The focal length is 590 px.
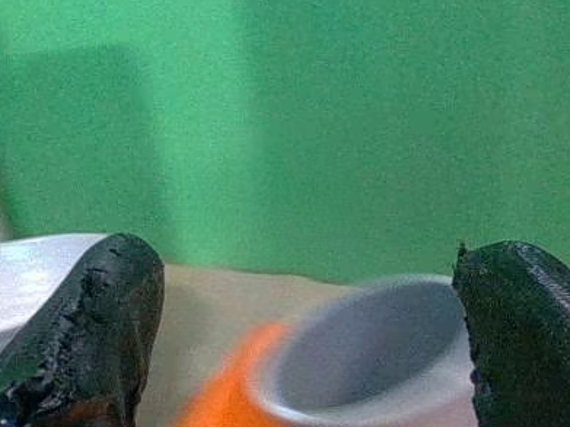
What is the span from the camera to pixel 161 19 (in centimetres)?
38.9

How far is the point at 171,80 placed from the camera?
404mm

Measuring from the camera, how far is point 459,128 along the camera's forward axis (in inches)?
13.20

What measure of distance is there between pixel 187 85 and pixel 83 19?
0.299 feet

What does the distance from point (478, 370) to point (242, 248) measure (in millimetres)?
344

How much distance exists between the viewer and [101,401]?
67mm

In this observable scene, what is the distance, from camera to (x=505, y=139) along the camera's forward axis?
1.072 feet

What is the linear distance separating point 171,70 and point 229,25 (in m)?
0.056

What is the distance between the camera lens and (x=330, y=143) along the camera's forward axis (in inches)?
14.67

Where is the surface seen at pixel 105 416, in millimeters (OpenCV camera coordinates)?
(-21, 24, 68)

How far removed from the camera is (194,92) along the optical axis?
40.0 centimetres

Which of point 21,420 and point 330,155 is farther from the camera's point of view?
point 330,155

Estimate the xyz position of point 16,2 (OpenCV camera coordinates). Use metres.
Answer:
(-0.197, -0.155, 0.430)

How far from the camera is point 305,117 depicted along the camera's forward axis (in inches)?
14.70

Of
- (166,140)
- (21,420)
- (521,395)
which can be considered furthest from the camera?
(166,140)

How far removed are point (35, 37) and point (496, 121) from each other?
1.083 ft

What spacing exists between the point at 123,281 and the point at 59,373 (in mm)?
23

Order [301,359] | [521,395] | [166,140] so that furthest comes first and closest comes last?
[166,140], [301,359], [521,395]

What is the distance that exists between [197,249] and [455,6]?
0.815 feet

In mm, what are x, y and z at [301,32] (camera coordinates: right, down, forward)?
(9, -108, 354)

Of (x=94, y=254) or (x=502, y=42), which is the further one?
(x=502, y=42)

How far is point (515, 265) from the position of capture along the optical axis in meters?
0.086
